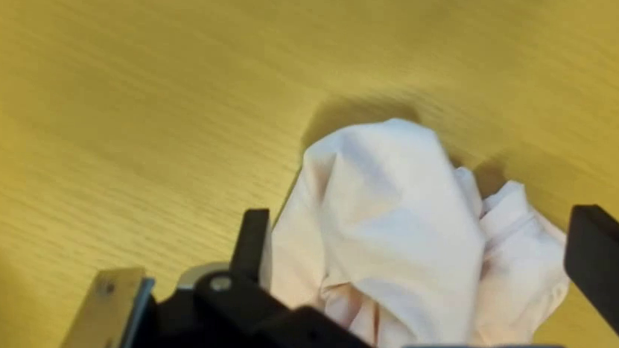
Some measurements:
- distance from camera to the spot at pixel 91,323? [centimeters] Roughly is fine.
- 10 centimeters
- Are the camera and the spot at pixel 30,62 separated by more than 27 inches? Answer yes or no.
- No
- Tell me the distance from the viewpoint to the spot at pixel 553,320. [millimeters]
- 343 millimeters
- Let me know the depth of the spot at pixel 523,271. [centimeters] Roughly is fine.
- 27 centimeters
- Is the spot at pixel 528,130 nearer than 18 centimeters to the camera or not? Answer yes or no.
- No
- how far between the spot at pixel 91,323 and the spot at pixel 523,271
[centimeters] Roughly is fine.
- 22 centimeters
